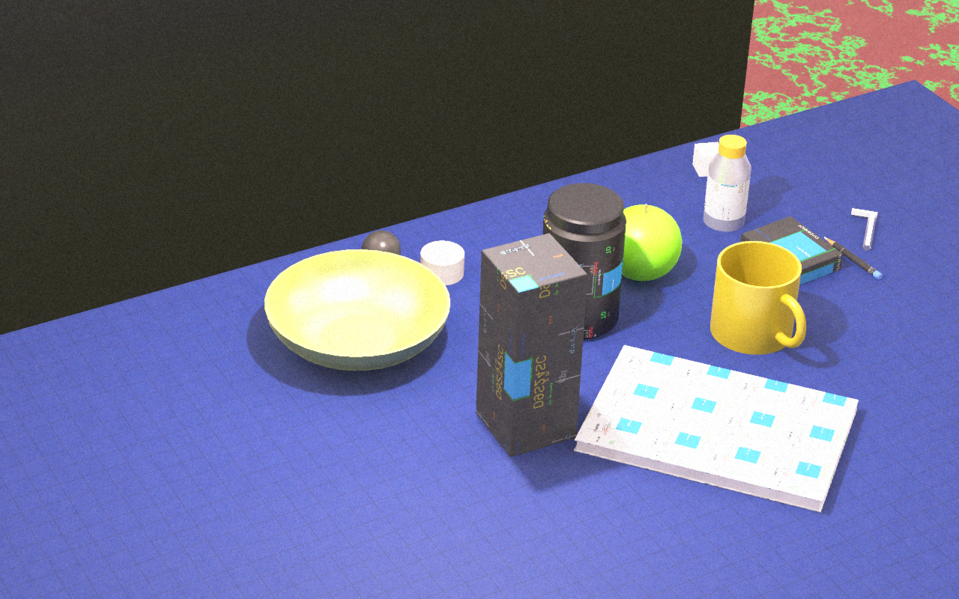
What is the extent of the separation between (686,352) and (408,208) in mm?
747

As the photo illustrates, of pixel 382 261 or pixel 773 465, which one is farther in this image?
pixel 382 261

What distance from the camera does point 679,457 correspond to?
79.37 inches

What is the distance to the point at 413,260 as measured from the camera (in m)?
2.21

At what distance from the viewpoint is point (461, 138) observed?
2817 millimetres

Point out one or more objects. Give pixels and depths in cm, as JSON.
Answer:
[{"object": "bottle", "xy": [727, 186], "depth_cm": 233.2}, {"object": "book", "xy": [718, 427], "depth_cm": 205.5}]

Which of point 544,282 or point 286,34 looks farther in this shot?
point 286,34

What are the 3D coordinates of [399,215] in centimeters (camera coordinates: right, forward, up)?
(-10.7, 283.3, 11.3)

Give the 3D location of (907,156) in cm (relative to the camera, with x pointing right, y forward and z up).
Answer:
(51.0, 251.1, 17.0)

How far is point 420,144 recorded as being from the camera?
2787mm

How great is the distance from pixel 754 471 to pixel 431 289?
40.7 centimetres

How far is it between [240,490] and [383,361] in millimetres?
206

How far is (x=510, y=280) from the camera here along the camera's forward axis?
1933mm

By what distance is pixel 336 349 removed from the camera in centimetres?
215.9

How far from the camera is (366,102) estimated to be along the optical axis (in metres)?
2.71

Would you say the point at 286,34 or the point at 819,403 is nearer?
the point at 819,403

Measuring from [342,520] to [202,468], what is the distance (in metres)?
0.15

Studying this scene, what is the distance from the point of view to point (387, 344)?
85.35 inches
